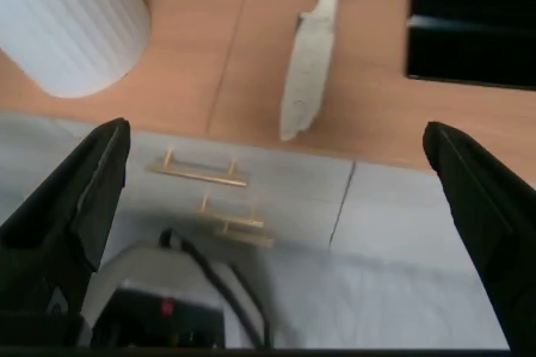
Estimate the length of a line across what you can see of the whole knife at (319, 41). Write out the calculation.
Physical size ≈ 4.4 cm
Edge pixels: (295, 36), (334, 45)
Size in the image = √((334 − 295)² + (45 − 36)²) = 40 px
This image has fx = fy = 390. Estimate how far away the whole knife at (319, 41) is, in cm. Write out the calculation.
Distance from the camera = focal length × physical size ÷ size in the image = 390 × 4.4 ÷ 40 = 42.9 cm
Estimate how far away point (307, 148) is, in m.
0.403
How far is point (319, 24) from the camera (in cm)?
43.9
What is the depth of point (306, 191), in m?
0.610
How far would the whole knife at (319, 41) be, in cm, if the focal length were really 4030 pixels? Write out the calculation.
Distance from the camera = focal length × physical size ÷ size in the image = 4030 × 4.4 ÷ 40 = 443.3 cm
